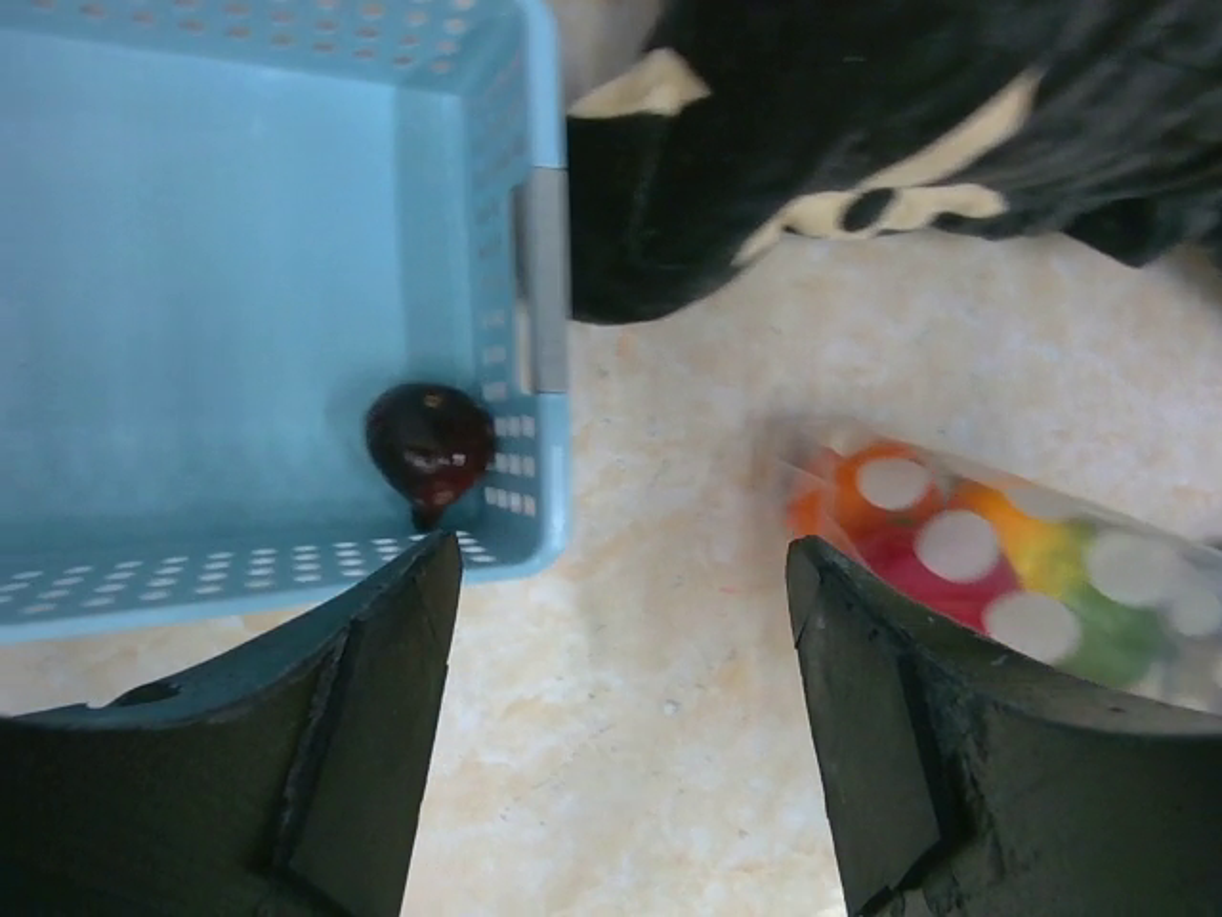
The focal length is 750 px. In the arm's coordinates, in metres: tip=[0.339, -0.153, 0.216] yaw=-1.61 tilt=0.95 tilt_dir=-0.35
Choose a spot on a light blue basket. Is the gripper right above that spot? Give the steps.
Light blue basket: at (281, 209)
Spot straight below the gripper: (463, 512)
Error right in the image: about -0.072 m
Error up in the image: about 0.124 m
Image right, in the arm's axes = (cos(yaw), sin(yaw)) = (cos(-1.61), sin(-1.61)) = (-0.039, -0.999)
Image up, in the arm's axes = (-sin(yaw), cos(yaw)) = (0.999, -0.039)
Move = error right * image right + error up * image up = -0.072 * (-0.039, -0.999) + 0.124 * (0.999, -0.039) = (0.127, 0.067) m
Goal = tip + move = (0.339, -0.153) + (0.127, 0.067) = (0.466, -0.086) m
Length of the move = sqrt(0.127^2 + 0.067^2) = 0.144 m
Lined up (within 0.02 m)? 0.144 >= 0.02, so no
